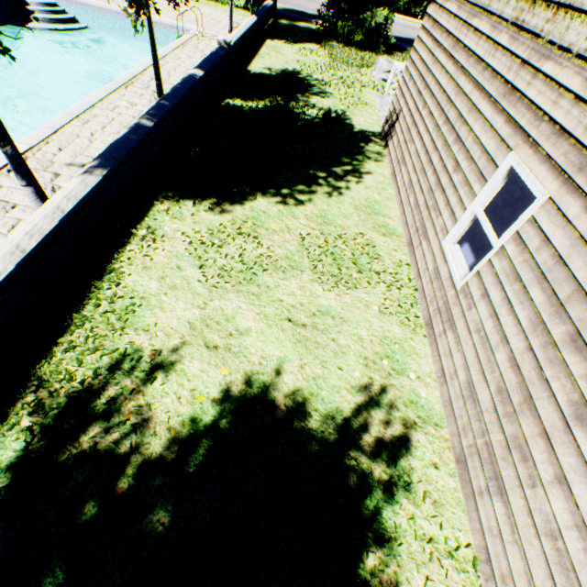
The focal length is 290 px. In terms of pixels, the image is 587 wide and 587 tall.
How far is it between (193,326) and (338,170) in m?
5.94

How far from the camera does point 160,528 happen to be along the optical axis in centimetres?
287

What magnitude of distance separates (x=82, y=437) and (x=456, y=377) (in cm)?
463

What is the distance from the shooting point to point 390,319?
5027 millimetres

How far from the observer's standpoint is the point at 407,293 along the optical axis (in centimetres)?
550

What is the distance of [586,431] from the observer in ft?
7.78

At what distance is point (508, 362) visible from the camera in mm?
3227

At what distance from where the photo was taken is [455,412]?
3.91 metres

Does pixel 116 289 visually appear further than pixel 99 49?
No

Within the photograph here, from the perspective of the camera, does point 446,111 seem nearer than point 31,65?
Yes

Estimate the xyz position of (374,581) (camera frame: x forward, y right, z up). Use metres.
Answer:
(2.91, 0.81, -2.85)

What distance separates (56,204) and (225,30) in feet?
51.9

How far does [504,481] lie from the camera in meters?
3.00

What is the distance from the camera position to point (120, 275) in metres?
4.54

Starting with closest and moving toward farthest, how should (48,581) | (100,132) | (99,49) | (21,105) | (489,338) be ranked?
(48,581) < (489,338) < (100,132) < (21,105) < (99,49)

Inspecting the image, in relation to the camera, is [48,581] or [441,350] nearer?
[48,581]

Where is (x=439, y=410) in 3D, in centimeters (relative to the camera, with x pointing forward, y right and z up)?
(416, 207, -166)

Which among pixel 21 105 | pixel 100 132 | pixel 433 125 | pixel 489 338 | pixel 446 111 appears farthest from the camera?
pixel 21 105

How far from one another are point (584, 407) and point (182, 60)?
1449 centimetres

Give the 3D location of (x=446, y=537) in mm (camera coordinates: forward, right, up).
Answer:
(3217, 1674, -2669)

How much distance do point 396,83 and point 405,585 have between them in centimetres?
1592

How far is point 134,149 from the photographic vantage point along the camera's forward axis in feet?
18.2

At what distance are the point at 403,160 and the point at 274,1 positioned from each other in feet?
59.9
